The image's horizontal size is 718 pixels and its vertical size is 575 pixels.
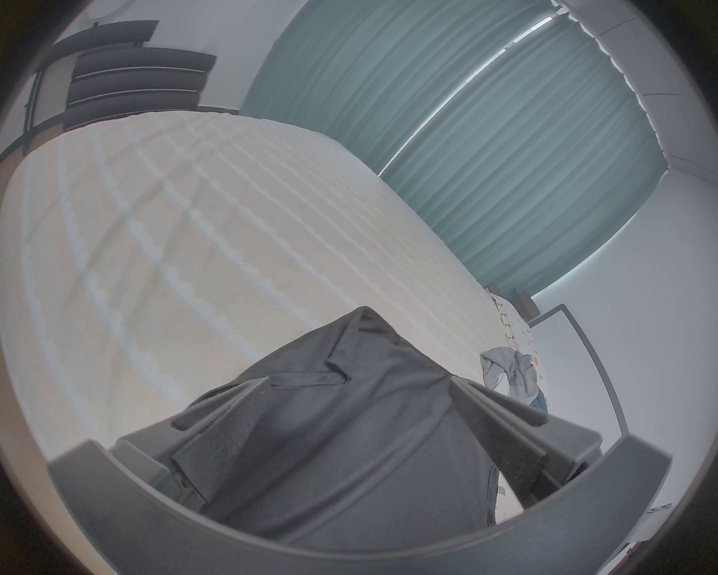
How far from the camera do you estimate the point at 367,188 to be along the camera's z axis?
75.6 centimetres

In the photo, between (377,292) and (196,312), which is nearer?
(196,312)

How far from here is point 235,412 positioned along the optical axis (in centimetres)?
6.2

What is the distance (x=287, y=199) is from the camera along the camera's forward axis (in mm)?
357

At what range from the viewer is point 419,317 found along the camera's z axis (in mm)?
414

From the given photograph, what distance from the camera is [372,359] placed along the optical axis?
0.834ft

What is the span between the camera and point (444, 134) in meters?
1.06

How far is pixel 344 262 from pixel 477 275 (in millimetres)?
1571

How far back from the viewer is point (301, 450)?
14.3 cm

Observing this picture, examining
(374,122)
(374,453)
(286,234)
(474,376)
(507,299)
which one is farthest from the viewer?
(507,299)

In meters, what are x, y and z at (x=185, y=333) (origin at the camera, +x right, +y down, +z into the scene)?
(-0.159, 0.043, 0.140)

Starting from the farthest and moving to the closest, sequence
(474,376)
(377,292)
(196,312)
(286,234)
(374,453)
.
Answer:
(474,376)
(377,292)
(286,234)
(374,453)
(196,312)

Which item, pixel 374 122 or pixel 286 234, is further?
pixel 374 122

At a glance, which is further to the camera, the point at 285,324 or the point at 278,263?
the point at 278,263

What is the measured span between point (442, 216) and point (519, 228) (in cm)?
63.0

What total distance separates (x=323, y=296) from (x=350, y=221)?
26.3 centimetres

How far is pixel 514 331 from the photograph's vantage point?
0.93 meters

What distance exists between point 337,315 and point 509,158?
160.3 centimetres

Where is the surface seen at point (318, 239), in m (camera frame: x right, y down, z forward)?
(-0.072, -0.088, 0.346)

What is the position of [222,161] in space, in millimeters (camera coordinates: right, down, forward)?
(-266, -248, 291)

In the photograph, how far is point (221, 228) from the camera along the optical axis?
22.4cm

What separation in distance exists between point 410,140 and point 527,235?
1159 millimetres

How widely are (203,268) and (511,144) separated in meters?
1.73
